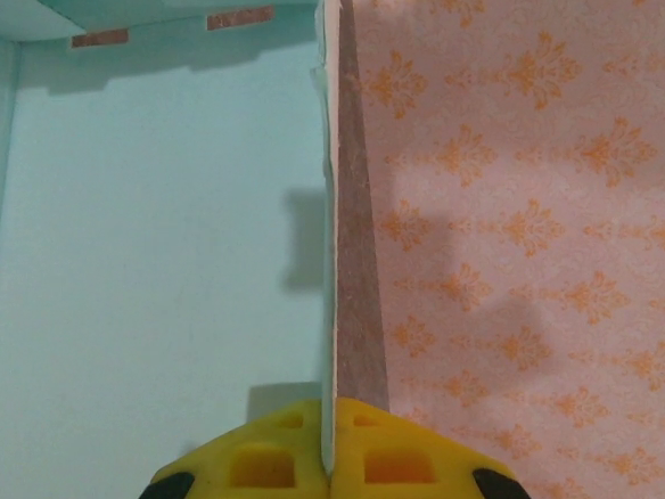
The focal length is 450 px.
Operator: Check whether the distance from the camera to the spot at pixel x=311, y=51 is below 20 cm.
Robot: Yes.
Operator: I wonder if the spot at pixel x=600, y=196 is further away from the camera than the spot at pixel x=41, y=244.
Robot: Yes.
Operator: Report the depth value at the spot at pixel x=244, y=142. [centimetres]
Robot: 10.9 cm.
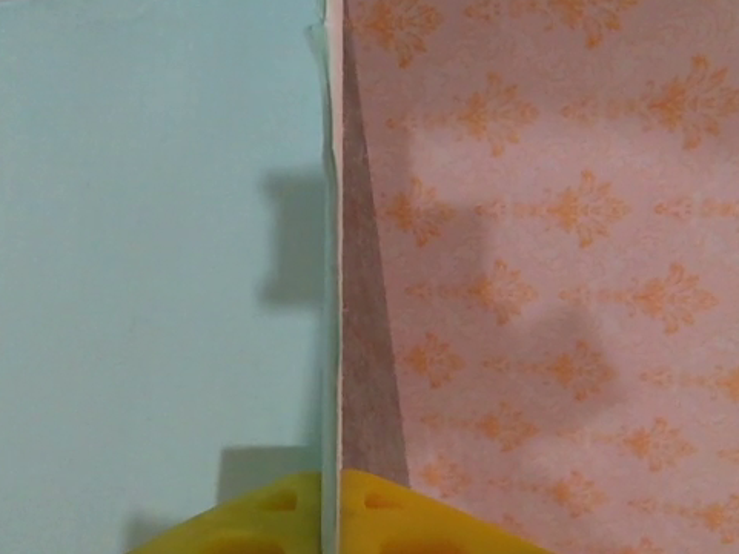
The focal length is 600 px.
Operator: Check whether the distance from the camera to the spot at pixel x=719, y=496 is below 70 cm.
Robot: Yes.
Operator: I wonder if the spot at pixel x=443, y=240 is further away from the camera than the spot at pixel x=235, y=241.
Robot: Yes.
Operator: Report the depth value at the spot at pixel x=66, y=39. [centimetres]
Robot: 11.9 cm.
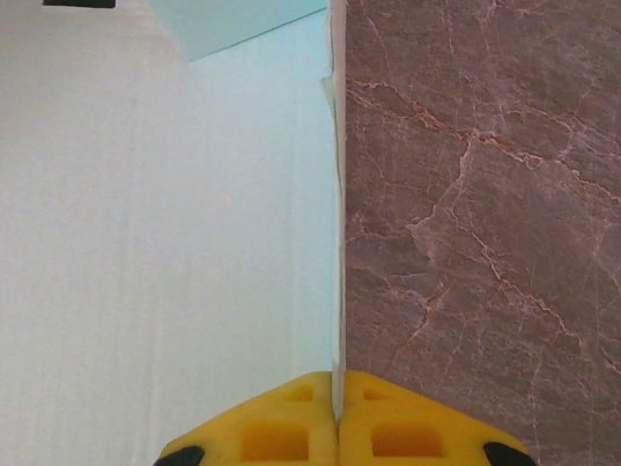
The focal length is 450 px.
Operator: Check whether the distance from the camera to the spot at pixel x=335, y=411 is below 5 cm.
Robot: No.
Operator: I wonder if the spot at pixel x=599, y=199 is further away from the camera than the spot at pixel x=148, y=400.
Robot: Yes.
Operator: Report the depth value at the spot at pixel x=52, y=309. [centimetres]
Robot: 12.2 cm.
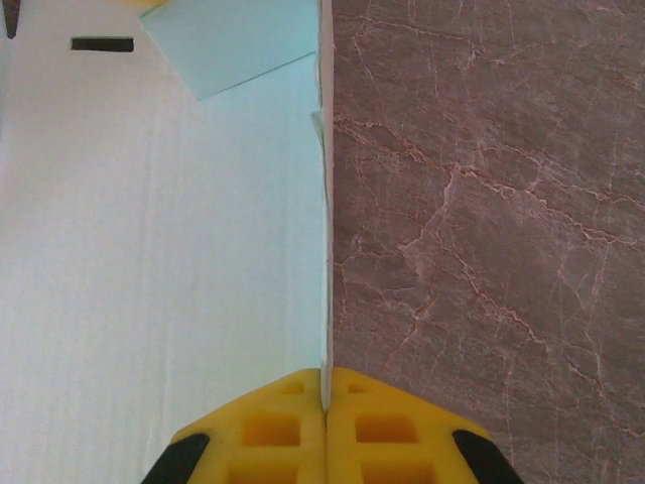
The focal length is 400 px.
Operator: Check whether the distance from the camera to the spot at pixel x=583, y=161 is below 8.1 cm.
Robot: No.
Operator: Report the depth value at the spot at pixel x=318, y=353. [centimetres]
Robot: 12.7 cm.
